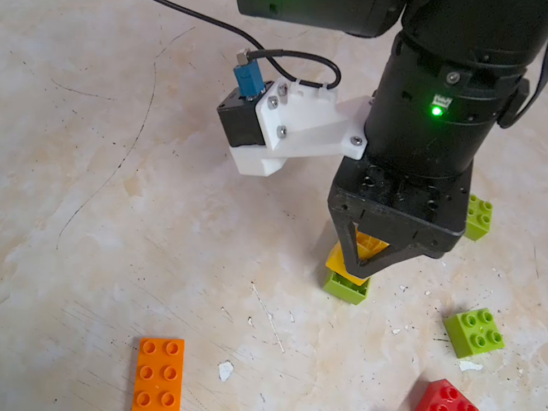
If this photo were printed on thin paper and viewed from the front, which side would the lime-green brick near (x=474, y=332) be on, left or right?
Right.
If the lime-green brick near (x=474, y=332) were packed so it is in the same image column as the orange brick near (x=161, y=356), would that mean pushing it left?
Yes.
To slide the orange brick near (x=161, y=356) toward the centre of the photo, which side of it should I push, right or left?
Left.
